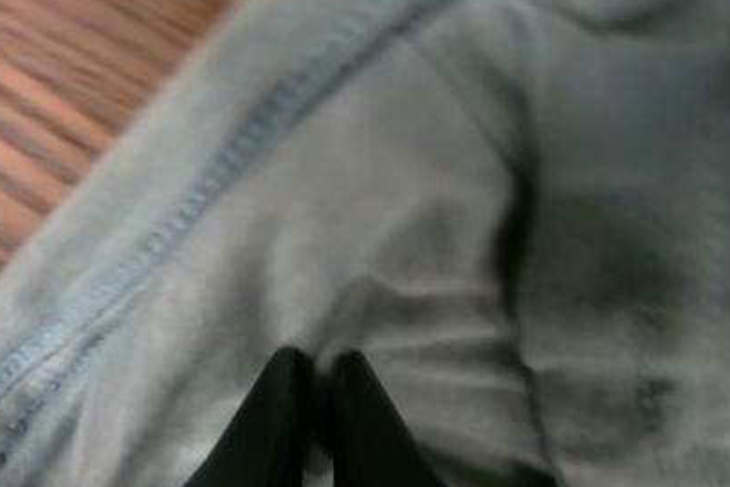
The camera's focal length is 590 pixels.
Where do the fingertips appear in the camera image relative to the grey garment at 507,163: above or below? Below
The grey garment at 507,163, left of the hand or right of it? Right
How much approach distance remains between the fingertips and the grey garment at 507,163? 0.6 centimetres
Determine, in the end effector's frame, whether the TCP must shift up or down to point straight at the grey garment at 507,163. Up
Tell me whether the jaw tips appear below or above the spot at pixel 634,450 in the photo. Above
